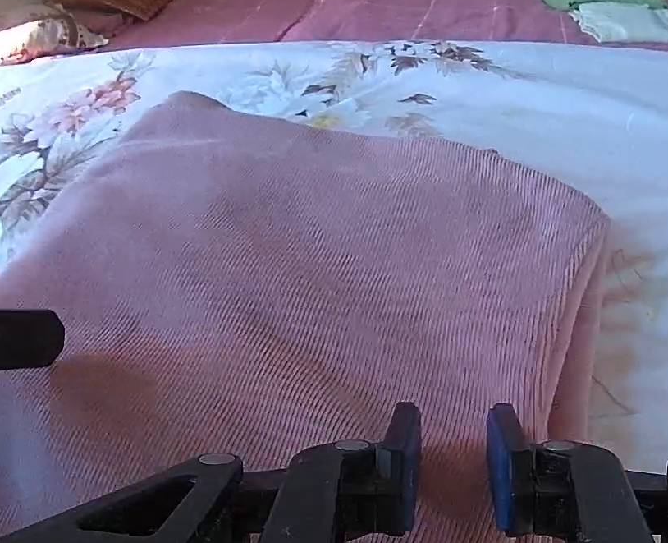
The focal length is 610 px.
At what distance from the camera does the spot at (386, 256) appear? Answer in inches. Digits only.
8.3

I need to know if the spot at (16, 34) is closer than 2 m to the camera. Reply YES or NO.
YES.

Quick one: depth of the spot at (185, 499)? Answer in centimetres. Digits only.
8.1

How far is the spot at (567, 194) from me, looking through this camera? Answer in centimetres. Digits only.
24.7

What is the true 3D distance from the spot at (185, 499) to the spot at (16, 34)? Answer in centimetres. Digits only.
154.6

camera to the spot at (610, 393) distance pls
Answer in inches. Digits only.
7.8

